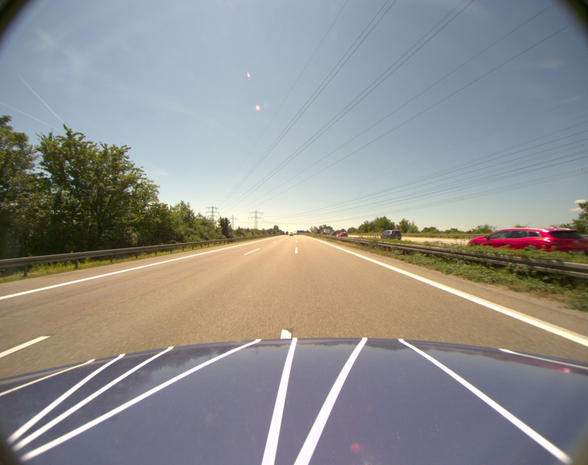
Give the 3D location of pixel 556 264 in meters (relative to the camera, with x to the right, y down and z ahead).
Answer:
(6.28, 0.71, 4.96)

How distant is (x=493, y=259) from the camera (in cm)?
644

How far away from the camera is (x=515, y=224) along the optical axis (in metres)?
27.3

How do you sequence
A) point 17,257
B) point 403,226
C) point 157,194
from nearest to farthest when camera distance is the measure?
1. point 17,257
2. point 157,194
3. point 403,226

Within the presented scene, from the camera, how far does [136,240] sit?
1896 centimetres

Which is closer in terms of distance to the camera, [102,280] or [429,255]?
[102,280]

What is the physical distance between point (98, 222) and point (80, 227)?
1.35 meters

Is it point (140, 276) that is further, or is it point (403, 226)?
point (403, 226)

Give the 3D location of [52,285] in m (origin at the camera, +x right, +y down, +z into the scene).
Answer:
(-8.80, 1.82, 7.49)

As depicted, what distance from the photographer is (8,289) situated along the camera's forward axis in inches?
275

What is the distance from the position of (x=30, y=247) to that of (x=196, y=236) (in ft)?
58.2

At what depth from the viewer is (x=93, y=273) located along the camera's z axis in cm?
983

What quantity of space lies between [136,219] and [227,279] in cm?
1856

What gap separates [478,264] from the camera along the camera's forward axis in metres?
7.04

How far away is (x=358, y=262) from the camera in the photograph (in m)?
10.8

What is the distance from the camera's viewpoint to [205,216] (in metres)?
43.8

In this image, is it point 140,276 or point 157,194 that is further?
point 157,194

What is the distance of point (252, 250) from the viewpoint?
19.6 meters

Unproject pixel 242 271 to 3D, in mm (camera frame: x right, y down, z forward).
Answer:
(-2298, 1600, 9019)

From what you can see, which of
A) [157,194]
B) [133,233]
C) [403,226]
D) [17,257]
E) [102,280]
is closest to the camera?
[102,280]

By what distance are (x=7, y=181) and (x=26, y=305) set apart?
12.1 m

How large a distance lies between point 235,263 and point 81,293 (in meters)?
6.24

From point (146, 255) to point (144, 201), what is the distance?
275 inches
